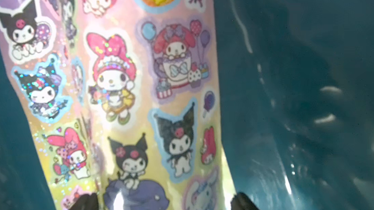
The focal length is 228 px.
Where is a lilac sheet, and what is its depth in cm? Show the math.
Location: (24, 55)
Edge pixels: (25, 116), (218, 97)
Size in the image = √((218 − 25)² + (116 − 97)²) = 194 px
Actual size ≈ 9.3 cm
Distance = focal length × actual size ÷ size in the image = 228 × 9.3 ÷ 194 = 10.9 cm
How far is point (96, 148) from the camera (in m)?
0.086
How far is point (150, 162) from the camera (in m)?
0.081
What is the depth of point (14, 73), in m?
0.111
